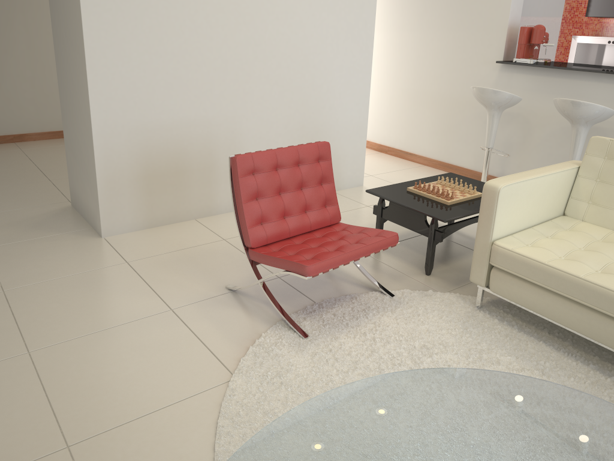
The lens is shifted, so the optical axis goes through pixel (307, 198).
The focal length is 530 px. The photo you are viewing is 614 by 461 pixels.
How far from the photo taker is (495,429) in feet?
5.03

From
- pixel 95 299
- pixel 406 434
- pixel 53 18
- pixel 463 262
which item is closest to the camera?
pixel 406 434

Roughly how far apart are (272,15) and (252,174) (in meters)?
1.74

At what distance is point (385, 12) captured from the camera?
241 inches

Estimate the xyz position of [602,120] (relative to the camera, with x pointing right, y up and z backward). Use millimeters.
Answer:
(2277, 601, -4085)

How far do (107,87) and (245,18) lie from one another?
3.75 ft

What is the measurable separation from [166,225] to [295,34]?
5.95ft

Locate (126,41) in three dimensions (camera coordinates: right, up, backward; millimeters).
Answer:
(-1182, 1028, -3472)

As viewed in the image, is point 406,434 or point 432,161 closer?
point 406,434

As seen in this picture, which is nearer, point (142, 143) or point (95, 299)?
point (95, 299)

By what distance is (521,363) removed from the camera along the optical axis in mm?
2505

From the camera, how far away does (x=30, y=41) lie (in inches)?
242

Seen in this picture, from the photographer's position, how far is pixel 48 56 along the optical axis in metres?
6.31

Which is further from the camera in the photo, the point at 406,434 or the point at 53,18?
the point at 53,18

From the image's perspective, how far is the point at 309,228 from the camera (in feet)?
10.2

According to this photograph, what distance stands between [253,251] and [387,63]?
4.07 meters

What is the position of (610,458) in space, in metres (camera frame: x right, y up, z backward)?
(0.83, -0.71, -1.45)

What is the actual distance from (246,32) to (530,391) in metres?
3.16

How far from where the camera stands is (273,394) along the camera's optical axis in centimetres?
224

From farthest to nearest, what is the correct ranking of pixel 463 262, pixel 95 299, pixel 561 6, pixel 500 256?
1. pixel 561 6
2. pixel 463 262
3. pixel 95 299
4. pixel 500 256

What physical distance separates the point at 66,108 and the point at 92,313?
1.83 m

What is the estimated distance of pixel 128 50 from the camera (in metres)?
3.49

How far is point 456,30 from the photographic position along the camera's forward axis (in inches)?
213
